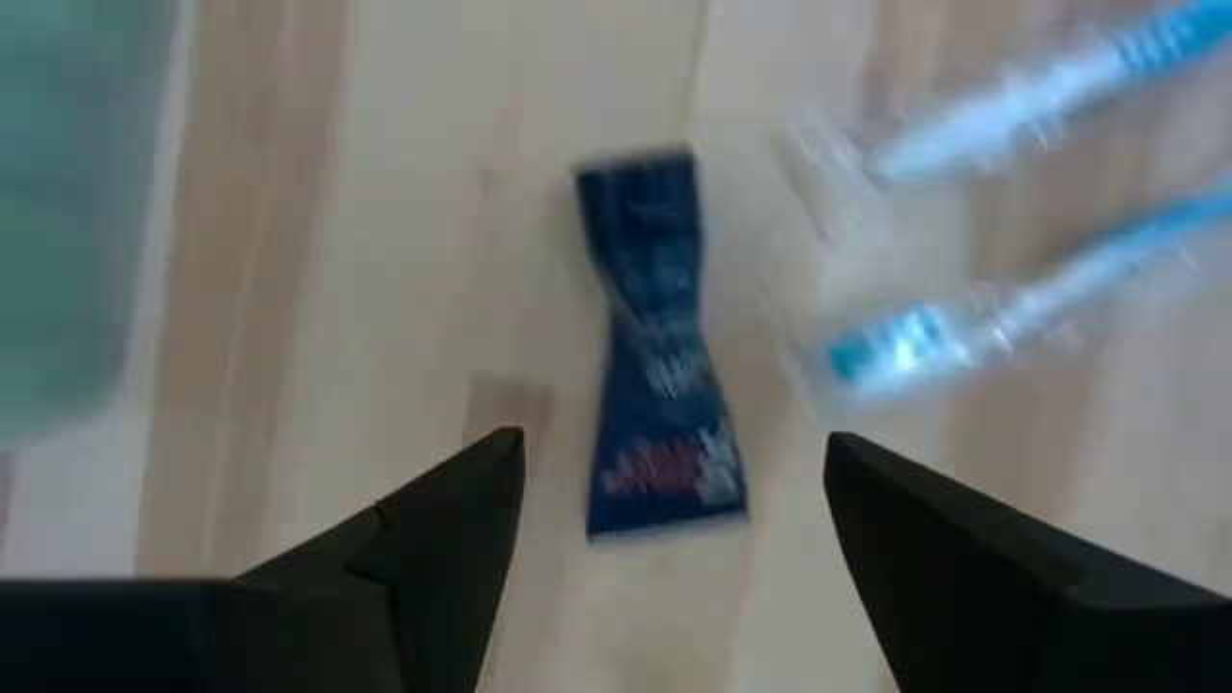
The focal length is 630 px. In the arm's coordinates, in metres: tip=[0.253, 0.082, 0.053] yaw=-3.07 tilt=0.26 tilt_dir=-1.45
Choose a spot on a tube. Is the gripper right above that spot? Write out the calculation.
Tube: pixel (672, 462)
Going straight down, the gripper lands at: (662, 408)
Error right in the picture ≈ 0.004 m
Error up in the picture ≈ -0.016 m
Picture right, in the arm's axes = (cos(yaw), sin(yaw)) = (cos(-3.07), sin(-3.07)) = (-0.997, -0.072)
Picture up, in the arm's axes = (-sin(yaw), cos(yaw)) = (0.072, -0.997)
Move = error right * picture right + error up * picture up = 0.004 * (-0.997, -0.072) + (-0.016) * (0.072, -0.997) = (-0.005, 0.016) m
Goal = tip + move = (0.253, 0.082) + (-0.005, 0.016) = (0.248, 0.098) m
Length of the move = sqrt((-0.005)^2 + 0.016^2) = 0.017 m
Lined up (within 0.02 m)? 0.017 < 0.02, so yes
